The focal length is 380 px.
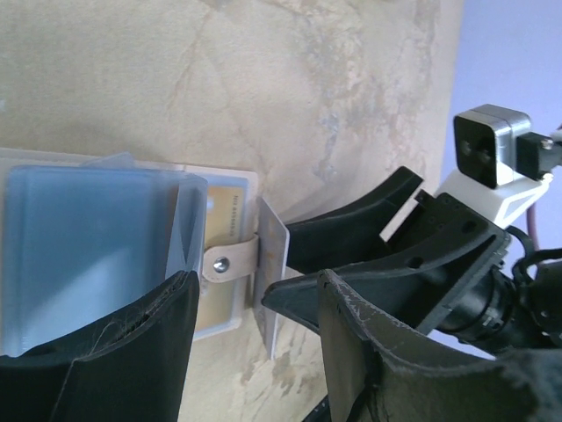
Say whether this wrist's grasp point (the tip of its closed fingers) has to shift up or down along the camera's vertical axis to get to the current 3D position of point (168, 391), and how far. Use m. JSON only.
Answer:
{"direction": "down", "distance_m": 0.024}

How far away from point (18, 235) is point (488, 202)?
0.774 feet

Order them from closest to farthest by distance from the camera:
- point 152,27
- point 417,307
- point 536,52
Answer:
point 152,27 < point 417,307 < point 536,52

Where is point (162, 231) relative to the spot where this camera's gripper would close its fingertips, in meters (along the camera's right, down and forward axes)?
(-0.050, -0.016, 0.040)

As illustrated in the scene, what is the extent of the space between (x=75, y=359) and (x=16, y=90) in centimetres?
11.4

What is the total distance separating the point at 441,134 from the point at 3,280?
1.810 ft

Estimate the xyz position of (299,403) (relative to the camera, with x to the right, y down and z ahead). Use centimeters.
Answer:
(1.8, 18.3, 35.5)

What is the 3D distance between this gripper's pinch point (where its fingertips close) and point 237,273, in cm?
9.7

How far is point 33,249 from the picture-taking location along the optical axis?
0.477 ft

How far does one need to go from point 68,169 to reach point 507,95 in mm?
578

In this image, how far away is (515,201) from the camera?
0.21m

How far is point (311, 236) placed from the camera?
0.25m

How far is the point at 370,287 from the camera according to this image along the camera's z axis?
20.2 cm

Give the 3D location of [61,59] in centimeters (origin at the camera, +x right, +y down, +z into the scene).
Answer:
(-8.4, -5.8, 14.2)

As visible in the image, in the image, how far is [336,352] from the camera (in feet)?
0.34

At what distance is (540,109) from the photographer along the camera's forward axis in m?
0.52

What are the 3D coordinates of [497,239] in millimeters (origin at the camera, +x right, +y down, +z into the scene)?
(108, 14, 188)

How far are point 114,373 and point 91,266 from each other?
4.28 inches

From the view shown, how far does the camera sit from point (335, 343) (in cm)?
10.5

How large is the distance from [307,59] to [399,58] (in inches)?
6.66

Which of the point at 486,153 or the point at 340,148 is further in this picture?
the point at 340,148

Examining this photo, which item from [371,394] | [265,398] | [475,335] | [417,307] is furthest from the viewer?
[265,398]

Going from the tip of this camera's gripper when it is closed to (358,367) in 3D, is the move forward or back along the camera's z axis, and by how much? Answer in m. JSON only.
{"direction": "back", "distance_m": 0.069}

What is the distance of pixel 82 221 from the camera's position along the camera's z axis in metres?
0.16

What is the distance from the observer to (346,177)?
0.34 m

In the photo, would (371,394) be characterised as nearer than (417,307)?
Yes

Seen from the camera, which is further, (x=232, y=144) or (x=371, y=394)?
(x=232, y=144)
